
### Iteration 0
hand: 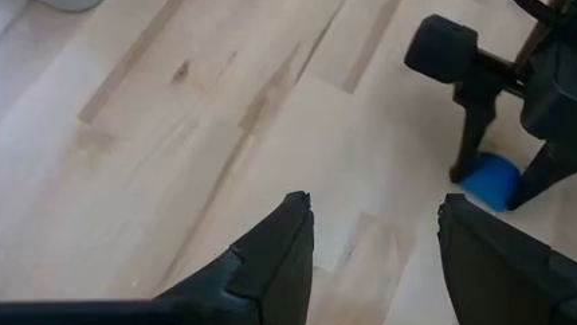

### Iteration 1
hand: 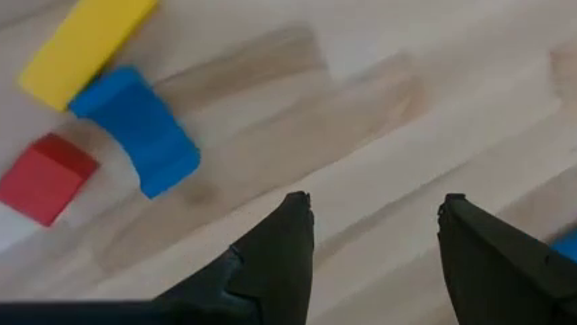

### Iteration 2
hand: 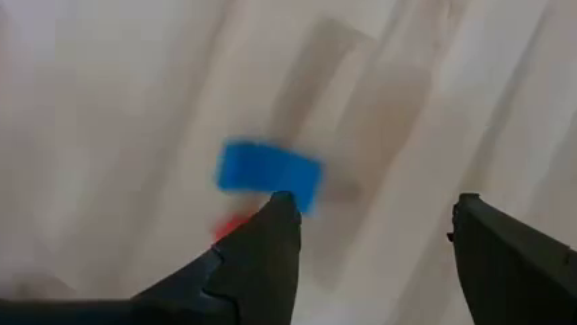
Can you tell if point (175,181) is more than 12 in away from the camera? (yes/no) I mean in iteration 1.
no


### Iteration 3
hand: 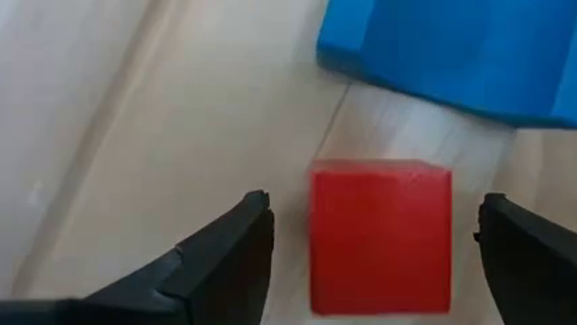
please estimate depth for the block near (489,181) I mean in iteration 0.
It's about 12.0 in away.

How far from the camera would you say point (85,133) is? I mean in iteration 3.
Its depth is about 4.7 in.

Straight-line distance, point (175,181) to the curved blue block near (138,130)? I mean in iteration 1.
About 1.3 in.

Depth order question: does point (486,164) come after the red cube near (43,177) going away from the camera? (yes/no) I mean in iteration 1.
yes

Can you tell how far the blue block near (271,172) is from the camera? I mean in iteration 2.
Approximately 11.0 in.

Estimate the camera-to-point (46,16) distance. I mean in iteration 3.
4.6 in.

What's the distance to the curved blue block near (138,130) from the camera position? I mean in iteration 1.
9.0 in or so.

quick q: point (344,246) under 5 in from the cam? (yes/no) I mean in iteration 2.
no

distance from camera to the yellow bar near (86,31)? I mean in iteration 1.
Roughly 8.3 in from the viewpoint.

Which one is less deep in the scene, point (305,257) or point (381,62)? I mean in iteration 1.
Point (305,257).

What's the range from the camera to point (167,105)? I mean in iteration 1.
I'd say 9.6 in.

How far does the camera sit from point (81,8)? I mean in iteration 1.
That's 8.2 in.

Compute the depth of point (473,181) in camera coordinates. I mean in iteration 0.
12.2 in or so.

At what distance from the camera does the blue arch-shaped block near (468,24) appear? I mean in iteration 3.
Approximately 3.7 in.

